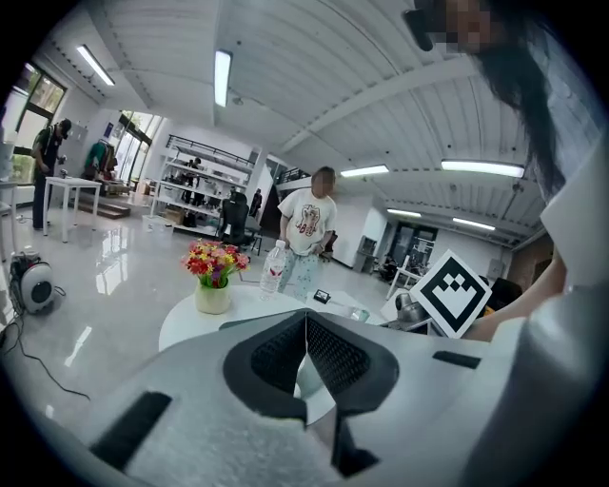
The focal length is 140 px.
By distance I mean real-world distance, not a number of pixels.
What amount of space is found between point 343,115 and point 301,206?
1.82m

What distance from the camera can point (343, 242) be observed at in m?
5.12

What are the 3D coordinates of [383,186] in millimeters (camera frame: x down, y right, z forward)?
(-1688, 2326, 3859)

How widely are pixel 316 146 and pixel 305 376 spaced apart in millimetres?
3778

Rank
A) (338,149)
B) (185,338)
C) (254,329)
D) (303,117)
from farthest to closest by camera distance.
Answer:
(338,149) > (303,117) > (185,338) > (254,329)

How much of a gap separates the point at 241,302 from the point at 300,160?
171.35 inches

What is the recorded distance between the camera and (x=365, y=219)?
182.58 inches

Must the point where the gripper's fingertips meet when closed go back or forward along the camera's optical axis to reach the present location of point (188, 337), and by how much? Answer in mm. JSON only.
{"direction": "forward", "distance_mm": 121}

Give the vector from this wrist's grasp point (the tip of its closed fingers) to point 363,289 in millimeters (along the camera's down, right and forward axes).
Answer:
(1084, 1392, 3165)

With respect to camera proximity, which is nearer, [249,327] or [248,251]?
[249,327]

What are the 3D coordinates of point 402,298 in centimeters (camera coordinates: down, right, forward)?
(7.3, 12.9, 16.2)

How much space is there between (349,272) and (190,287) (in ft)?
13.65

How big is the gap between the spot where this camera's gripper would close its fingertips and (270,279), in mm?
399

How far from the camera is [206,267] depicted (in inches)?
11.48

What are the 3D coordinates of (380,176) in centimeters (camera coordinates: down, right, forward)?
(-173.9, 194.5, 331.2)

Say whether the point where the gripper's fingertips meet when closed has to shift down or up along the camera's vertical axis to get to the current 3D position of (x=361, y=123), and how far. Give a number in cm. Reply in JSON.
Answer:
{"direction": "up", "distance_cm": 202.2}

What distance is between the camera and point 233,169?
313.7 cm

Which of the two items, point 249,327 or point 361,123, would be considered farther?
point 361,123

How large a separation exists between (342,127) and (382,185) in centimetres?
234.9

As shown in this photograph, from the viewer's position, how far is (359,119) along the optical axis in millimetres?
1796

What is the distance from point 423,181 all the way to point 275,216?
15.441ft

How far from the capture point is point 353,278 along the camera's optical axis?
3.97 m

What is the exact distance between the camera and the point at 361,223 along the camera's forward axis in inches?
187.12

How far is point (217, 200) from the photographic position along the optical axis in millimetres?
3142

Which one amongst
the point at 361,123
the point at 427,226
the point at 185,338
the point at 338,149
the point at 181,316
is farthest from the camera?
the point at 427,226

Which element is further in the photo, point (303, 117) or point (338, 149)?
point (338, 149)

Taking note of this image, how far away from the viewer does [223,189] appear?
2988 mm
